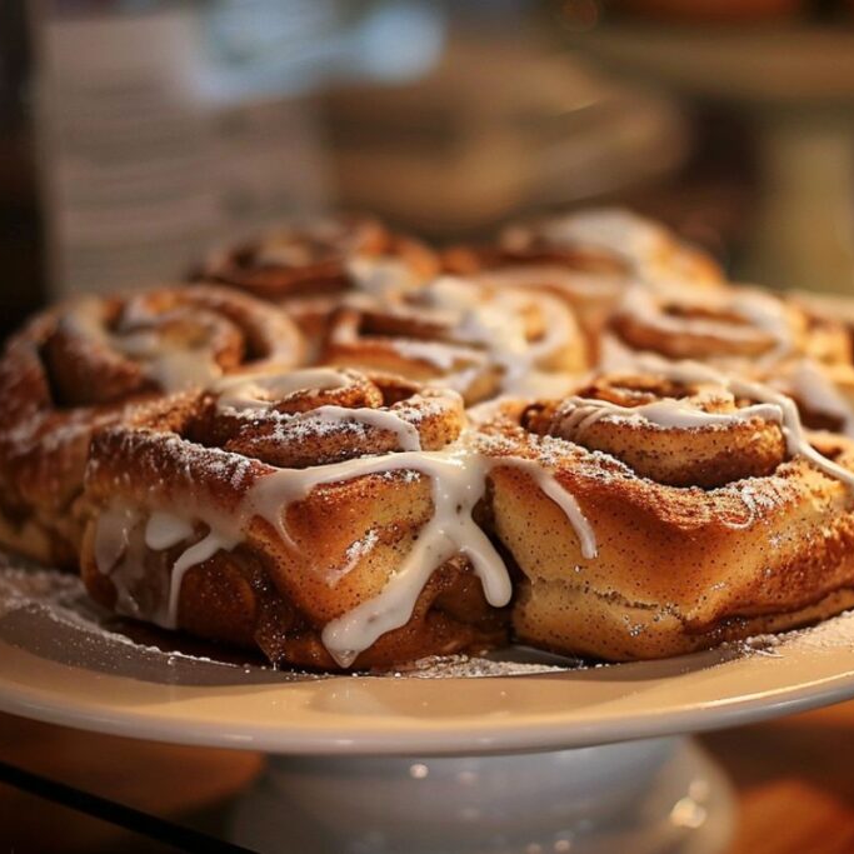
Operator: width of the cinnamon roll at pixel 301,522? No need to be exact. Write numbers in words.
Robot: Ninety-eight millimetres.
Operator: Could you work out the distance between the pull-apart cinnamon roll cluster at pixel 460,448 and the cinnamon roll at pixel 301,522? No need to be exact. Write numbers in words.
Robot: Forty-nine millimetres.
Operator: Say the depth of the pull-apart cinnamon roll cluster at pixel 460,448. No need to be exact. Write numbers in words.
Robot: Five hundred sixty-nine millimetres.
